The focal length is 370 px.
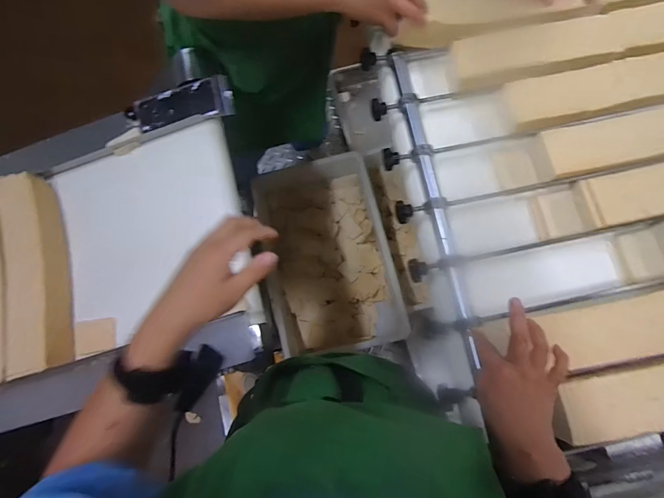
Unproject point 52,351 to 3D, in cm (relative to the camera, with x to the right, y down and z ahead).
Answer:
(-49.0, 18.0, 64.3)

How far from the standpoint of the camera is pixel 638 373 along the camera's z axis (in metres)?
0.476

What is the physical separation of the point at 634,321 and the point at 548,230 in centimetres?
16.8

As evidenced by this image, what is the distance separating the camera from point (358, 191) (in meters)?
1.353

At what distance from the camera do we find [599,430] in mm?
464

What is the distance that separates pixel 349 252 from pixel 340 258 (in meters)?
0.036

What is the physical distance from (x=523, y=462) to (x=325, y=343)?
88.9 cm

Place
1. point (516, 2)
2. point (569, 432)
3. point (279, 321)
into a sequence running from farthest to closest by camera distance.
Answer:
point (279, 321) → point (516, 2) → point (569, 432)

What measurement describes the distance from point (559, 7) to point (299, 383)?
75.8 centimetres

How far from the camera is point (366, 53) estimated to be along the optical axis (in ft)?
2.065

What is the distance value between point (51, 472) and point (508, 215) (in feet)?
2.135

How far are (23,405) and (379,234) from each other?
1.011 metres

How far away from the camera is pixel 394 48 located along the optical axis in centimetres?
63.3

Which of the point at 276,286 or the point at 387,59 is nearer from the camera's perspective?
the point at 387,59

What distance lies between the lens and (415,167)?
1.971 ft

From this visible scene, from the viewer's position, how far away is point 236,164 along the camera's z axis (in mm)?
1011

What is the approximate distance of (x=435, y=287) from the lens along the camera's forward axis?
1.948ft

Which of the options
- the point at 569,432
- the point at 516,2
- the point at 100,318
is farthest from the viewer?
the point at 100,318

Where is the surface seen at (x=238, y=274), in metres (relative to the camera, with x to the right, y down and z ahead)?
(-0.093, 0.025, 0.365)

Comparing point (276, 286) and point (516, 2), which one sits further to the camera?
point (276, 286)

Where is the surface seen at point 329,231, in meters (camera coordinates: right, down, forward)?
(-0.008, -0.060, 1.294)

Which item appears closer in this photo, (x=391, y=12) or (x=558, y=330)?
(x=558, y=330)

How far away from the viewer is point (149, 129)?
27.47 inches
